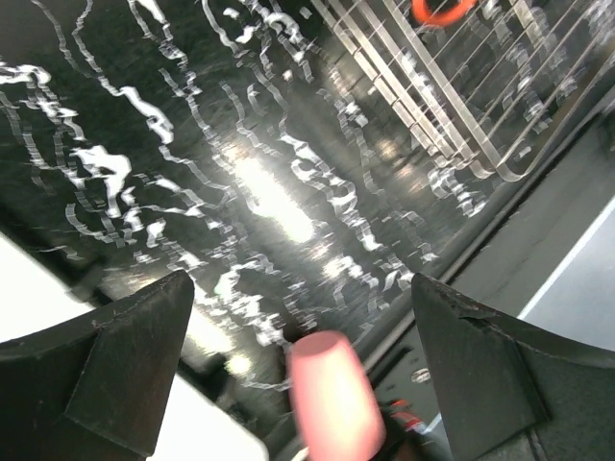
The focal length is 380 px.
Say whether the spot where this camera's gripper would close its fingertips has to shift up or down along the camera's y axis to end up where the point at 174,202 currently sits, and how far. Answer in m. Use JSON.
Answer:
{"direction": "up", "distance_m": 0.046}

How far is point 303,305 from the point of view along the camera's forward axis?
14.80 inches

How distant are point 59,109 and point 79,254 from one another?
4.35 inches

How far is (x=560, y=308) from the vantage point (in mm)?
530

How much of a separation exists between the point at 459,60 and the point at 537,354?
0.42 m

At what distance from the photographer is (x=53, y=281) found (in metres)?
0.26

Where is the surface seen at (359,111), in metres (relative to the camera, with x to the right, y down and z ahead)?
(0.051, -0.122, 0.375)

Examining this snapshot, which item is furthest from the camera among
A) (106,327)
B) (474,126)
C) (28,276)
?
(474,126)

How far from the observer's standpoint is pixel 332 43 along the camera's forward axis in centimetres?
35.5

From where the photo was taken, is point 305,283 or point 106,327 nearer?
point 106,327

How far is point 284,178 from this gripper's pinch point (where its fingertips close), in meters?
0.22

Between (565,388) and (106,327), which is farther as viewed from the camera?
(106,327)

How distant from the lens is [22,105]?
26.9cm

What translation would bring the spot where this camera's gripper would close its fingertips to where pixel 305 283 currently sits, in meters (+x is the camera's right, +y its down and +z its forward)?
(-0.002, 0.030, 0.225)

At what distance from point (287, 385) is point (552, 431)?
34.0cm

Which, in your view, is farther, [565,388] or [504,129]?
[504,129]

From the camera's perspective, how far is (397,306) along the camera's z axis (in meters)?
0.42

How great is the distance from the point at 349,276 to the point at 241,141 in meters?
0.17

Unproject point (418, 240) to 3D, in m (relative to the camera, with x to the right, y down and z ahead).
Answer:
(0.124, 0.007, 0.422)

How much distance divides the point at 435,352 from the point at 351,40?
329 mm

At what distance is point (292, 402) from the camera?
38.5cm

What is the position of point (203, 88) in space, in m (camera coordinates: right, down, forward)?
(-0.089, -0.123, 0.315)

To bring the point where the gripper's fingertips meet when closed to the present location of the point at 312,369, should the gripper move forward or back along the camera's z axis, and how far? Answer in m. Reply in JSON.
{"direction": "forward", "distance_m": 0.178}

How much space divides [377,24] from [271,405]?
39.7 centimetres

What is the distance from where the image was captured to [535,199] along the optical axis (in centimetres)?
48.7

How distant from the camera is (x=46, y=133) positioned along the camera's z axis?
0.908 feet

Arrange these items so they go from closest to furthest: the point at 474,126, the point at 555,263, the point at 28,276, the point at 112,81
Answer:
the point at 28,276
the point at 112,81
the point at 474,126
the point at 555,263
